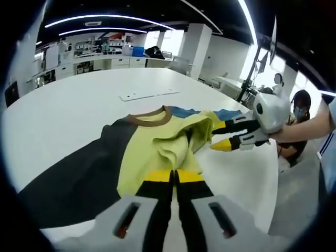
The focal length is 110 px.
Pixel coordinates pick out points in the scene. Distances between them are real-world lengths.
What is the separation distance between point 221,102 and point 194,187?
608 millimetres

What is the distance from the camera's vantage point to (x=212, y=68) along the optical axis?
14.039 ft

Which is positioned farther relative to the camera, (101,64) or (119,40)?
(119,40)

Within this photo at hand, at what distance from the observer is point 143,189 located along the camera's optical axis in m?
0.071

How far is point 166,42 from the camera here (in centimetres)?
473.5

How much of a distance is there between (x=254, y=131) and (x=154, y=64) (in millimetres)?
2838

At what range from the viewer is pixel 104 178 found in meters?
0.140

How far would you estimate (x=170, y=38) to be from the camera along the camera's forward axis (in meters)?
4.532

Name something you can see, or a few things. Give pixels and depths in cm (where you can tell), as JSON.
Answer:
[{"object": "round white table", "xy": [68, 104]}, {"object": "brown collar", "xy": [152, 116], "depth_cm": 31.5}, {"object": "white strip", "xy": [149, 94], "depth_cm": 44.4}, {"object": "dark template sheet", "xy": [78, 178]}, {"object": "person sits", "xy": [299, 113]}, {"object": "yellow garment", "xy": [157, 144], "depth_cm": 22.1}]

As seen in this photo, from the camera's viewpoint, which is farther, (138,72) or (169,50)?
(169,50)

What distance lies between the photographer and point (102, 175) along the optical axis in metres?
0.142

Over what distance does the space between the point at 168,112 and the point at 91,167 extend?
10.21 inches

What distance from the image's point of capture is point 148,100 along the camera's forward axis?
396 mm

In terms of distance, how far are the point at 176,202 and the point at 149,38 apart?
7468 mm

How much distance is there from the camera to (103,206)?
0.102 m

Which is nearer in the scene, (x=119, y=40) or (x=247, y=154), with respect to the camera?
(x=247, y=154)

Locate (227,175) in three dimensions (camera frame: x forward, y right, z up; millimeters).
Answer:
(200, 118, -113)

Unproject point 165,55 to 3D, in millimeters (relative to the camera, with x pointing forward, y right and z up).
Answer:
(3884, -300, 2781)
